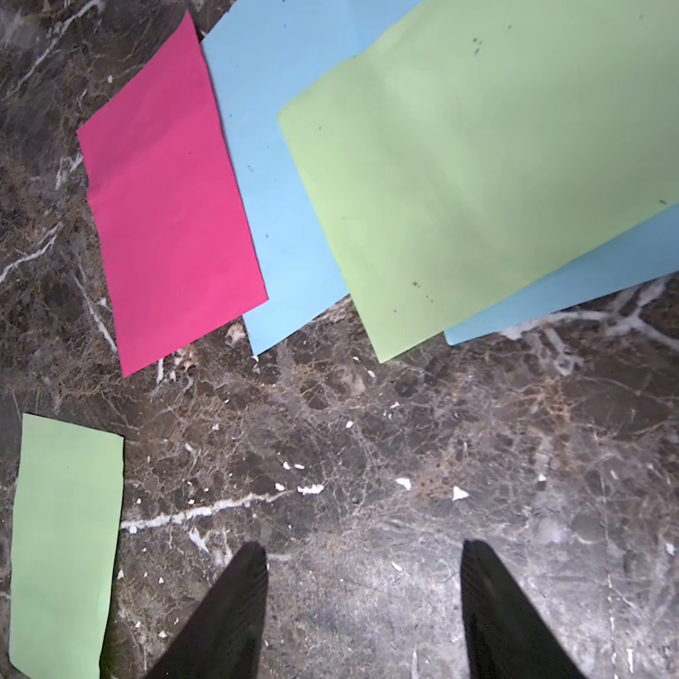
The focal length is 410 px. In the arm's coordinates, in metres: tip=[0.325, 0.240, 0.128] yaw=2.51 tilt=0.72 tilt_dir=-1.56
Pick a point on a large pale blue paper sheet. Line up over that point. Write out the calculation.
Large pale blue paper sheet: at (282, 36)
Where the gripper would land: (474, 457)
Gap right in the picture: about -0.113 m
Gap up in the picture: about 0.234 m
Picture right, in the arm's axes = (cos(yaw), sin(yaw)) = (cos(2.51), sin(2.51)) = (-0.807, 0.590)
Picture up, in the arm's axes = (-sin(yaw), cos(yaw)) = (-0.590, -0.807)
Move = gap right * picture right + gap up * picture up = -0.113 * (-0.807, 0.590) + 0.234 * (-0.590, -0.807) = (-0.047, -0.256) m
Goal = tip + move = (0.325, 0.240) + (-0.047, -0.256) = (0.278, -0.016) m
Length of the move = sqrt((-0.047)^2 + (-0.256)^2) = 0.260 m
Lined up before the move (within 0.02 m)? 0.260 >= 0.02, so no
